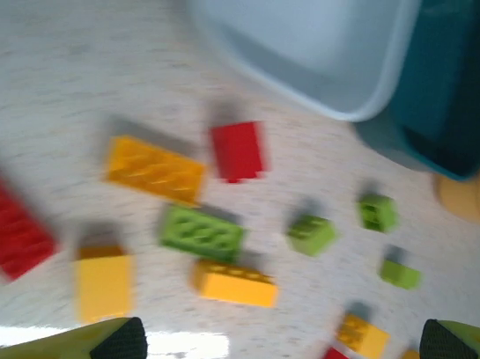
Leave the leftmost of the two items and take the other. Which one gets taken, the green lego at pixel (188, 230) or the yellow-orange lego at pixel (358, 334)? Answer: The yellow-orange lego
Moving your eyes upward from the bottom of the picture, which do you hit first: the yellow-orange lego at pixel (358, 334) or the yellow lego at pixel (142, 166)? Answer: The yellow-orange lego
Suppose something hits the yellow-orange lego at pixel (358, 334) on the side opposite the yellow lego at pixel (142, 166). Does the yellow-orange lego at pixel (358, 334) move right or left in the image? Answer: Left
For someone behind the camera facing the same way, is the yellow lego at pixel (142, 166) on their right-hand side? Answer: No
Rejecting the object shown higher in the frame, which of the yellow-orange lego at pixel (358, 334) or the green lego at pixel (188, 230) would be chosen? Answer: The yellow-orange lego
